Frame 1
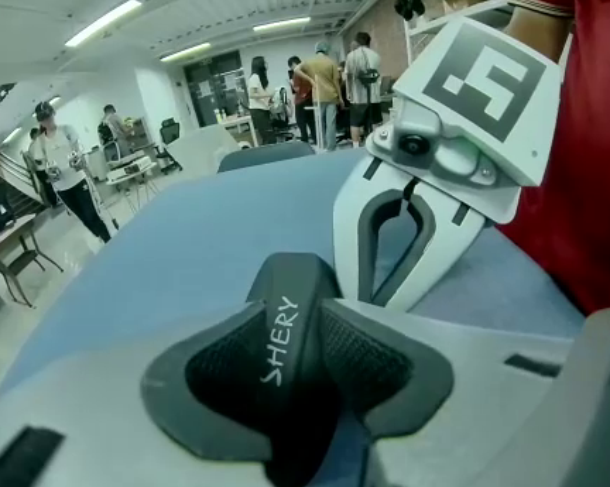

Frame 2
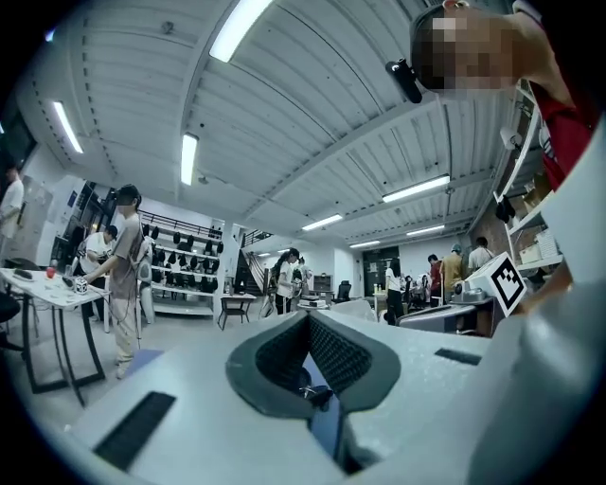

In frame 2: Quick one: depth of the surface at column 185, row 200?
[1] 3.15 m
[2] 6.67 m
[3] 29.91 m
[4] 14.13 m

1

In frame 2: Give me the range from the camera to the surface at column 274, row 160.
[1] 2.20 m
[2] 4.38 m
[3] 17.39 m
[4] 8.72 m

1

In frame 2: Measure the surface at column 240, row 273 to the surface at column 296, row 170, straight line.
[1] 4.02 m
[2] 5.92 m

1

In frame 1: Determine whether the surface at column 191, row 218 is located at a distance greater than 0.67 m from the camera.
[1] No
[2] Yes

1

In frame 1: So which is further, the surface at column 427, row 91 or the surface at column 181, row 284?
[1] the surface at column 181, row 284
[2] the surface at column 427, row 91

1

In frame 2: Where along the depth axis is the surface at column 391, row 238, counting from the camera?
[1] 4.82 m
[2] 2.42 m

1

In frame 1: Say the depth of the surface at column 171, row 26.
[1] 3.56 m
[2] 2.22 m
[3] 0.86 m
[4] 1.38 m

2

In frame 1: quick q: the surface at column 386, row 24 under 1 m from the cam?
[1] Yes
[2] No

2

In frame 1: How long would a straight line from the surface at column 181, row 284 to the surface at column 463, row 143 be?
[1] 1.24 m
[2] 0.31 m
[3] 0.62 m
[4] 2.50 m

2

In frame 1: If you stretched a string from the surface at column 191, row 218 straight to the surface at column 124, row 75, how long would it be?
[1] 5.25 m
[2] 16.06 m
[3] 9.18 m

1

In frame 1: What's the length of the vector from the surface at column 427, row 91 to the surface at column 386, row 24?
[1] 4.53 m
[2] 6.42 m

1

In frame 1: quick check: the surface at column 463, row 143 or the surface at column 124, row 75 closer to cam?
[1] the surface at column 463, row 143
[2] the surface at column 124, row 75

1

